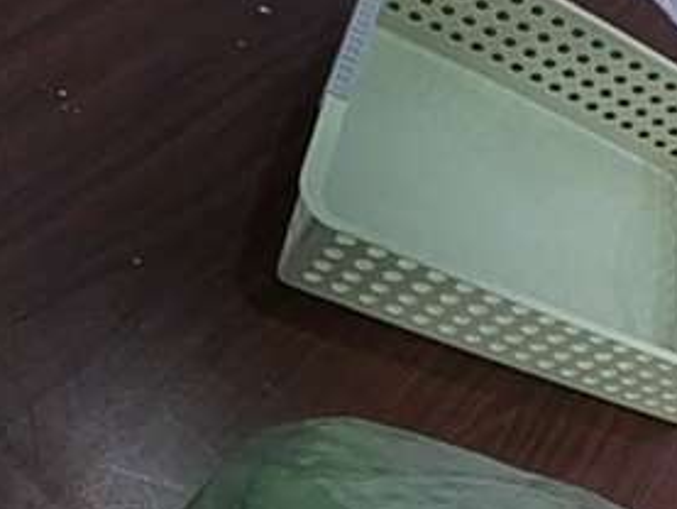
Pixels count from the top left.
Say the depth of the spot at x=604, y=47.
Options: 26.5 inches | 18.9 inches | 37.2 inches | 52.2 inches
18.9 inches
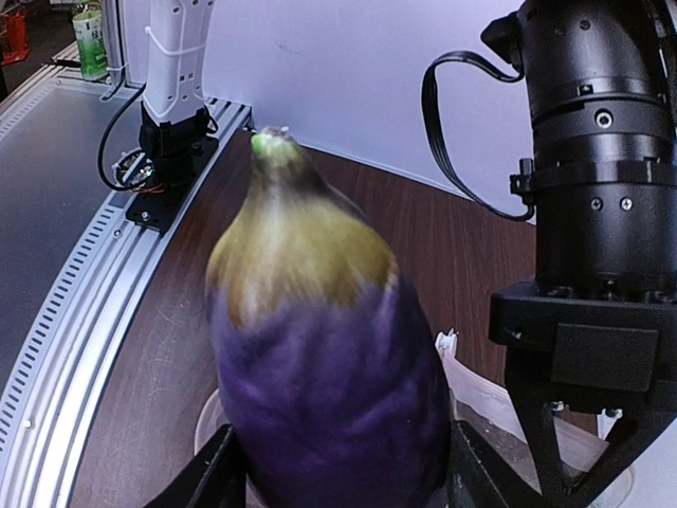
Say the depth of the spot at x=354, y=43.
Options: 12.1 inches | 19.9 inches
19.9 inches
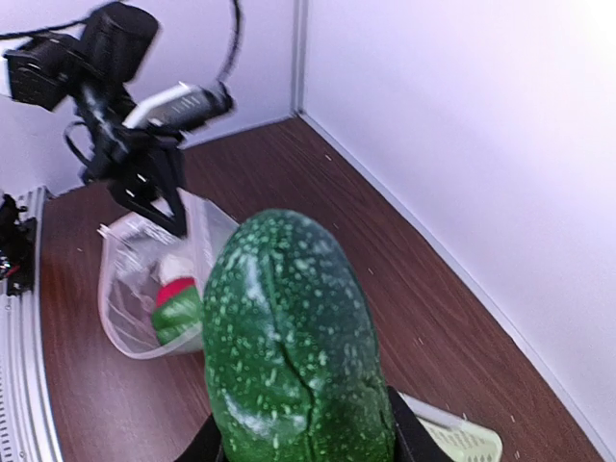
Say the depth of the spot at x=133, y=12.
Options: 5.1 inches | 15.2 inches | 26.2 inches | 8.8 inches
8.8 inches
